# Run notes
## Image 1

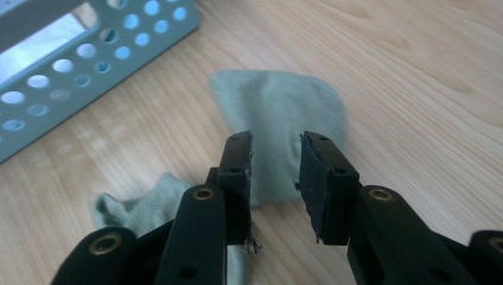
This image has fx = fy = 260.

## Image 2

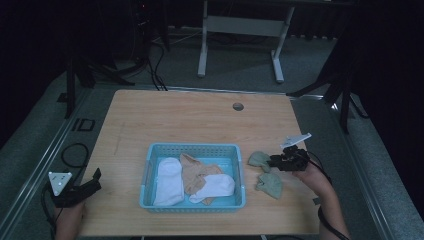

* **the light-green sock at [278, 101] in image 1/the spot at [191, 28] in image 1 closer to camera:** the light-green sock at [278, 101] in image 1
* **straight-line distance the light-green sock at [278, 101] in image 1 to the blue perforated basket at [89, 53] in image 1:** 11.4 centimeters
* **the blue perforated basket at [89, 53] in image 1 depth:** 14.7 centimeters
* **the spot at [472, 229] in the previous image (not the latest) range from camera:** 13.9 centimeters
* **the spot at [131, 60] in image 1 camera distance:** 17.1 centimeters
